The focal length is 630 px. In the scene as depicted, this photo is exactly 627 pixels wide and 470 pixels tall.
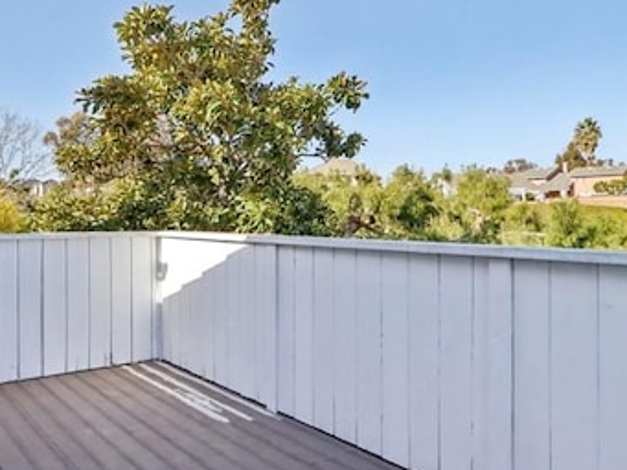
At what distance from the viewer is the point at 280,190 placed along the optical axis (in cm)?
726

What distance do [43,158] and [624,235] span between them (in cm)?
1389

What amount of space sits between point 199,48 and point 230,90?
1.05 metres

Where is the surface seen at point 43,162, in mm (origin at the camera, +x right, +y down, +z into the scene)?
(-6284, -1695, 14177)

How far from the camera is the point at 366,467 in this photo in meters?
3.11

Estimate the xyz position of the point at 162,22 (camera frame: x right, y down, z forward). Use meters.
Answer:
(-1.84, -2.58, 7.41)

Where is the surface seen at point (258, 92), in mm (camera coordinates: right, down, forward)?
(-695, -1768, 7653)

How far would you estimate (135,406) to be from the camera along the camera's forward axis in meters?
3.94

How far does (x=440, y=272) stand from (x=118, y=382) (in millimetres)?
2657

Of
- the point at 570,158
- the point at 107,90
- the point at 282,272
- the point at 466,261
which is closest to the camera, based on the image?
the point at 466,261

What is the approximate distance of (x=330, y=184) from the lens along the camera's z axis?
35.9ft

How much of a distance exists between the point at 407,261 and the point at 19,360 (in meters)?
3.05

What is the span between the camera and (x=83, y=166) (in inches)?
295

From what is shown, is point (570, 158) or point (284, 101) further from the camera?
point (570, 158)

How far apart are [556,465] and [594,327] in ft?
1.85

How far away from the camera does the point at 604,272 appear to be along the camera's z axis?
233cm

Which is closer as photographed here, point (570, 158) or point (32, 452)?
point (32, 452)

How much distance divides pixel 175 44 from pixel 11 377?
4494 mm

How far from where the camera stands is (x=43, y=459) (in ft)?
10.2

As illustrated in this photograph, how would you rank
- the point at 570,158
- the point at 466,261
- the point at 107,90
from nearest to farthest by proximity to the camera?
the point at 466,261 → the point at 107,90 → the point at 570,158

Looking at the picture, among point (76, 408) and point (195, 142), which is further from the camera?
point (195, 142)

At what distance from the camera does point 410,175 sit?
42.4ft

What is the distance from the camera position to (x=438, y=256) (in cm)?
290
